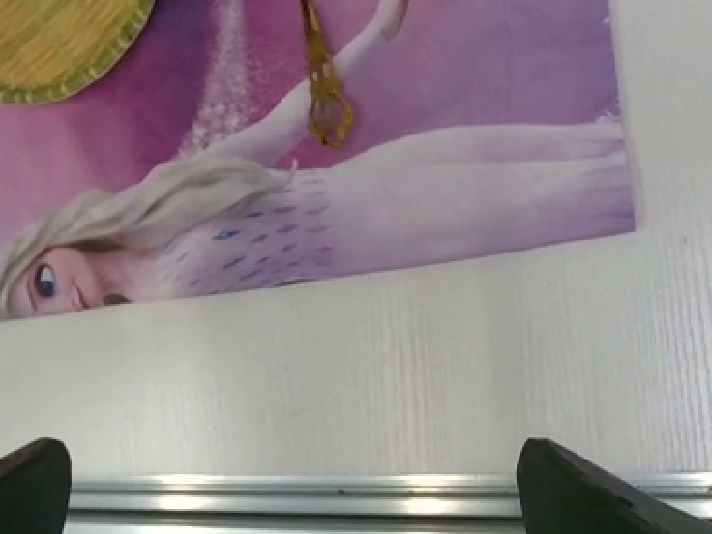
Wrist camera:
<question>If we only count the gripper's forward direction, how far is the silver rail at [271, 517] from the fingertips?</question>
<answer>11.8 centimeters in the pointing direction.</answer>
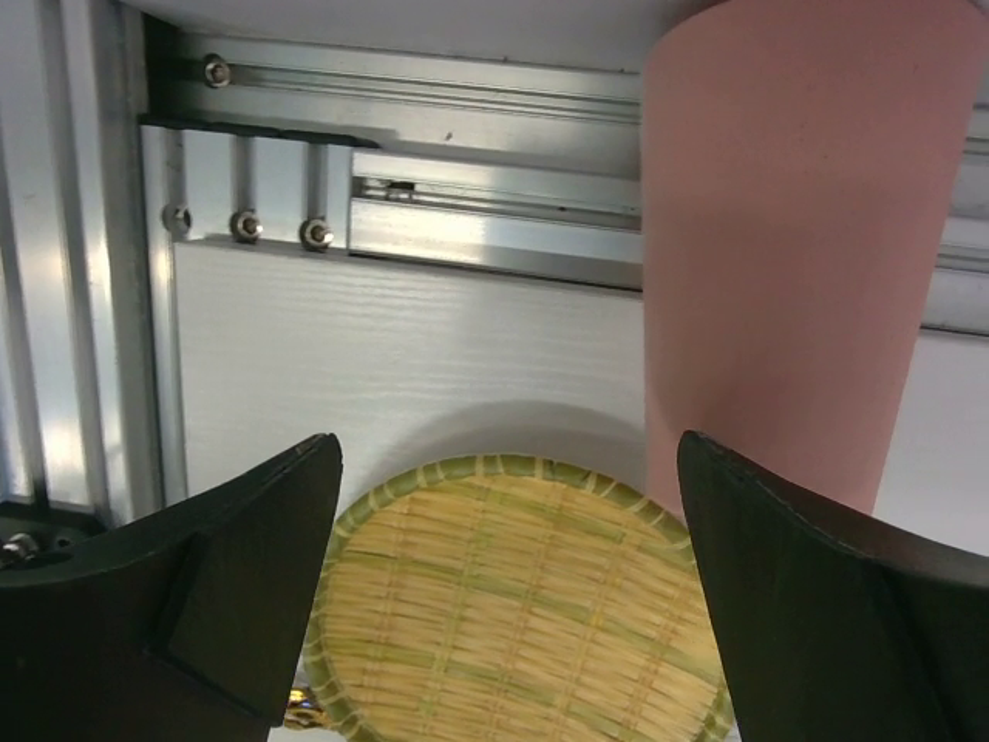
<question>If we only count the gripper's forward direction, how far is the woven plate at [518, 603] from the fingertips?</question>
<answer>0.5 centimeters in the pointing direction.</answer>
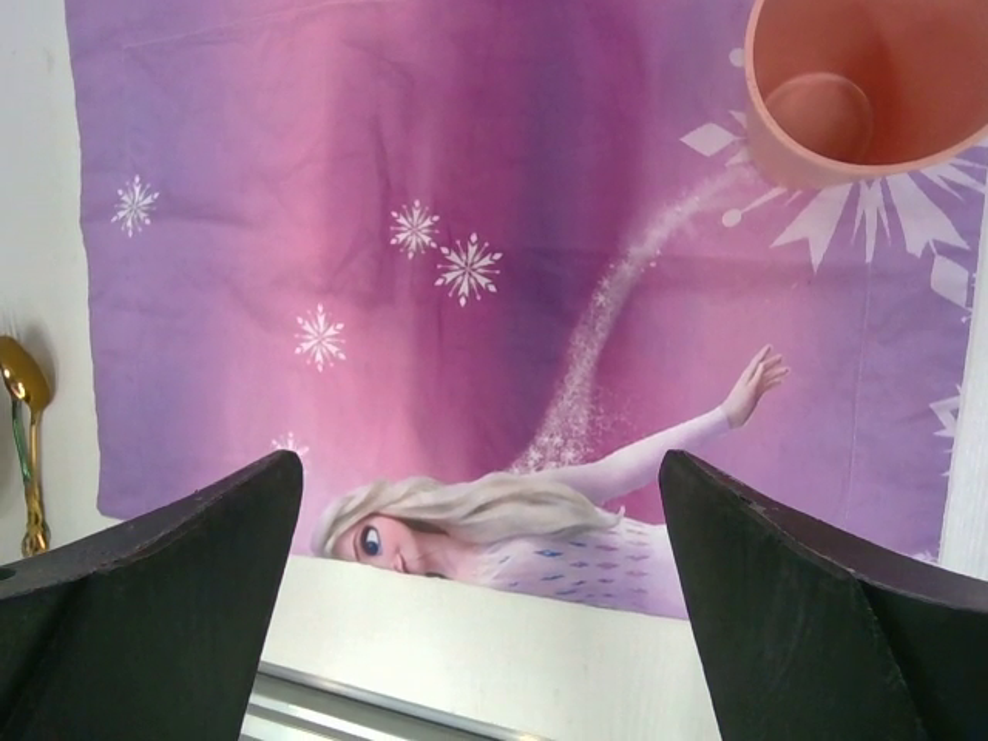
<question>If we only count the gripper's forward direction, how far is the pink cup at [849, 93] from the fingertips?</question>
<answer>22.1 centimeters in the pointing direction.</answer>
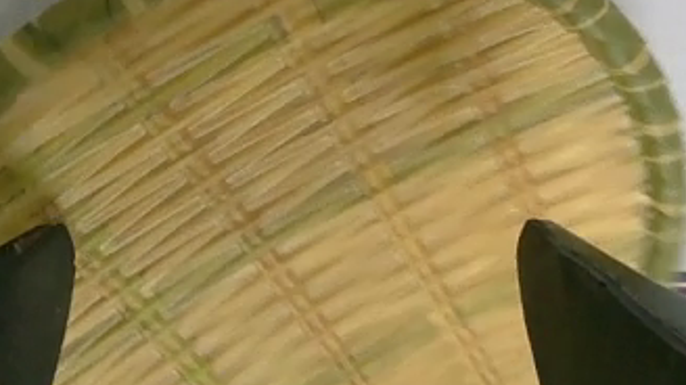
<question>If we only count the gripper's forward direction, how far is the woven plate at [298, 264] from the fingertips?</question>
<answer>1.2 centimeters in the pointing direction.</answer>
